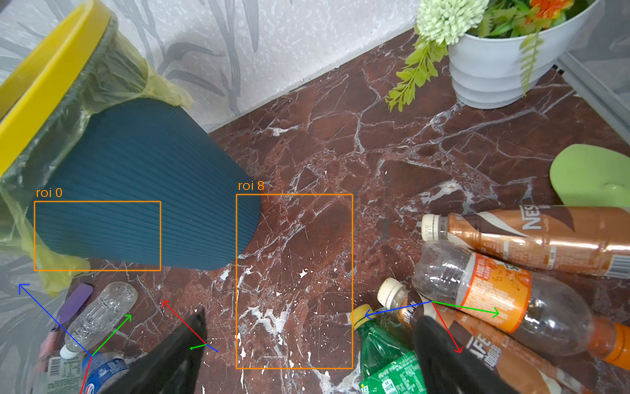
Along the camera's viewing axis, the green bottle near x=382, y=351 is 24.0 cm out.
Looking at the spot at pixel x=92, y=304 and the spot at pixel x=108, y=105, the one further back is the spot at pixel x=92, y=304.
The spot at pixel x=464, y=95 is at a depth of 31.3 cm.
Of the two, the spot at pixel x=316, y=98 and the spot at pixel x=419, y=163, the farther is the spot at pixel x=316, y=98.
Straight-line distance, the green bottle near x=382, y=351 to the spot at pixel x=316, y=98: 43.1 cm.
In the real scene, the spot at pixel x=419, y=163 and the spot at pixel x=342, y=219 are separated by 14.0 cm, point to point.
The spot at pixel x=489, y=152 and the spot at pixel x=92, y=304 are 72.9 cm apart.
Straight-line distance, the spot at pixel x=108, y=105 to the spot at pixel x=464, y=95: 41.7 cm.
